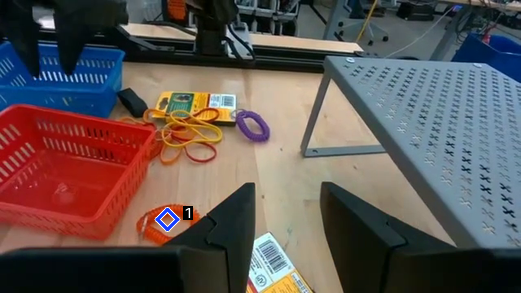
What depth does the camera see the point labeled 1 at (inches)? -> 10.3 inches
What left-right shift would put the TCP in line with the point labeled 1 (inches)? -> left by 4.1 inches
